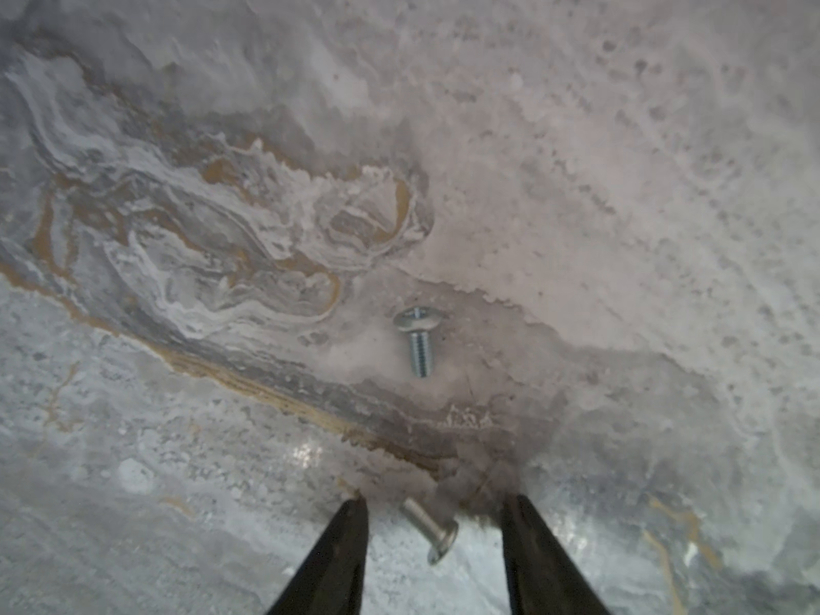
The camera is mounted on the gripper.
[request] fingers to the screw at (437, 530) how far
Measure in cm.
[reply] 0.7
